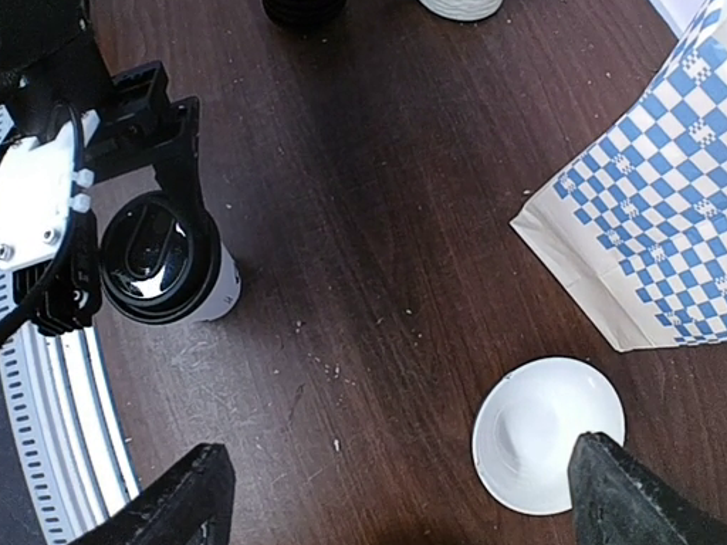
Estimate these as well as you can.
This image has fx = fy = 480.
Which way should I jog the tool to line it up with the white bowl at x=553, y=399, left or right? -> right
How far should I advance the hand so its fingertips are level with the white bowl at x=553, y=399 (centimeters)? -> 19.8
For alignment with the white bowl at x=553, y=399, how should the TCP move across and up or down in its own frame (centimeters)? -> 12.3 to the right and 19.1 down
